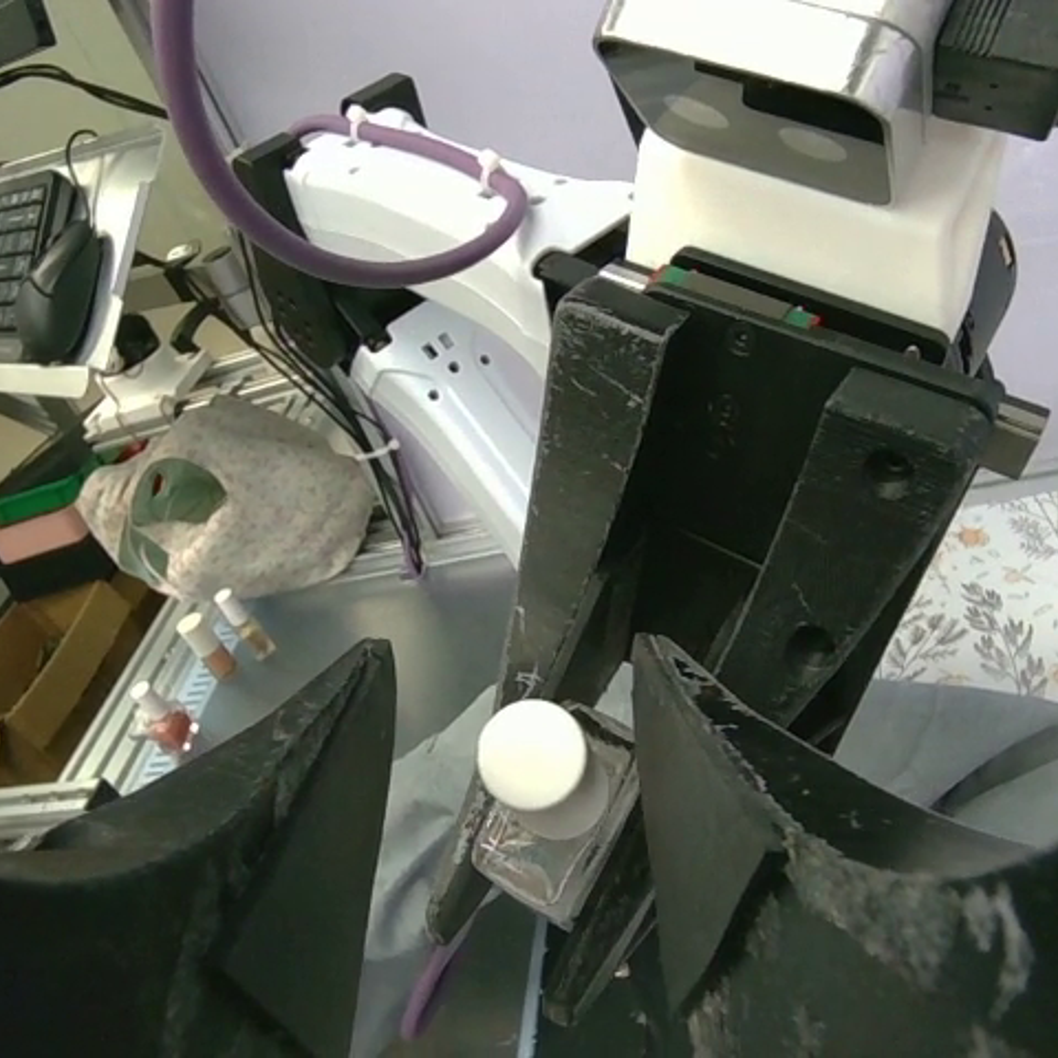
Of the white round cap located at x=530, y=754 and the bottle located at x=236, y=616, the one nearer the lens is the white round cap.
Edge to edge, the white round cap located at x=530, y=754 spans 15 millimeters.
